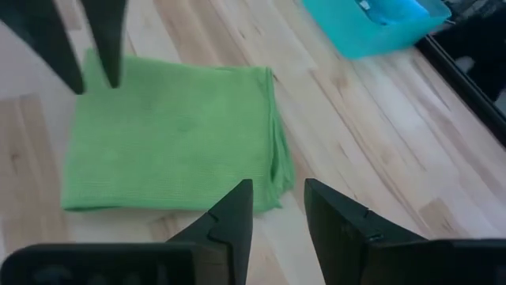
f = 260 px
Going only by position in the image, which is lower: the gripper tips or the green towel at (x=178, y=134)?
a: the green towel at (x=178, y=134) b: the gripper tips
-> b
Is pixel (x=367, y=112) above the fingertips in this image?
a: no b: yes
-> b
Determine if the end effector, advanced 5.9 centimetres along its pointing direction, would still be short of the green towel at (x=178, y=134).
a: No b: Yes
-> b
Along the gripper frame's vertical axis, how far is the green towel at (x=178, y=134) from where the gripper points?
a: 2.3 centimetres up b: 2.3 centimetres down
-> b
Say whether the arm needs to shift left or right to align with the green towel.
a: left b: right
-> a
